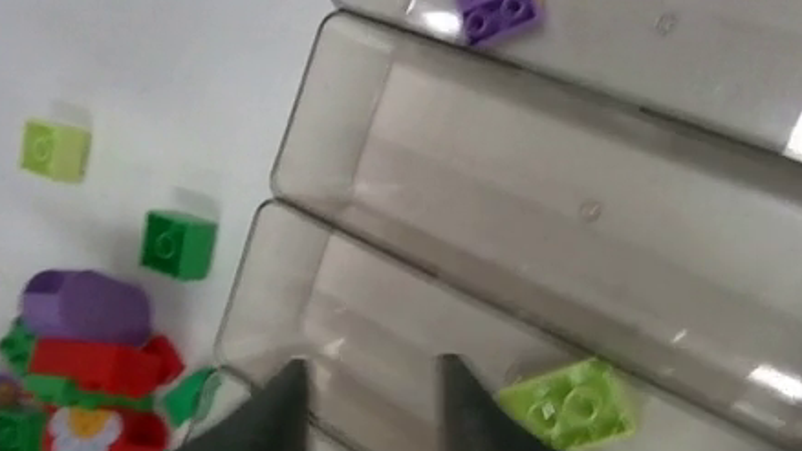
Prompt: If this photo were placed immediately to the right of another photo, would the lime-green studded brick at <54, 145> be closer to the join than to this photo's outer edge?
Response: Yes

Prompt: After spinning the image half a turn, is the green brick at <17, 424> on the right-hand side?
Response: Yes

